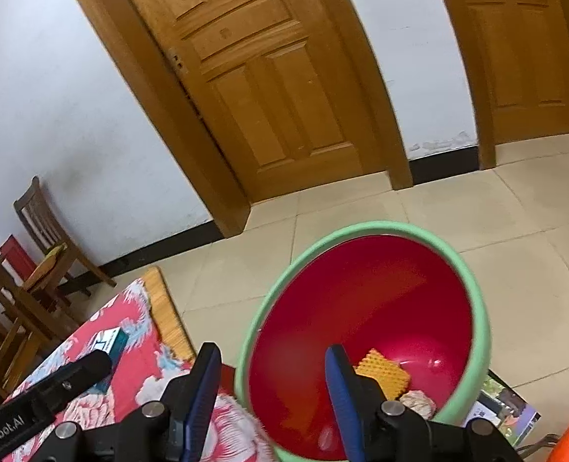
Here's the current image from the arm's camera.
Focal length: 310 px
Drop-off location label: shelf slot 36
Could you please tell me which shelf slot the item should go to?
Shelf slot 36
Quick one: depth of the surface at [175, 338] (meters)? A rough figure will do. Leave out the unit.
0.30
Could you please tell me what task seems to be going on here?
A gripper seems to be handling or sorting small items at a red tub with a green rim.
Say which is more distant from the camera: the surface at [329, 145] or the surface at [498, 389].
surface at [329, 145]
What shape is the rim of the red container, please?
Round, like a circle or oval
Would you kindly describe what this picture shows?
A black gripper is in front of a red tub with a green rim holding a few small items, beside a surface with a red and white patterned cover, in a room with wooden doors, a wooden chair and a beige tiled floor.
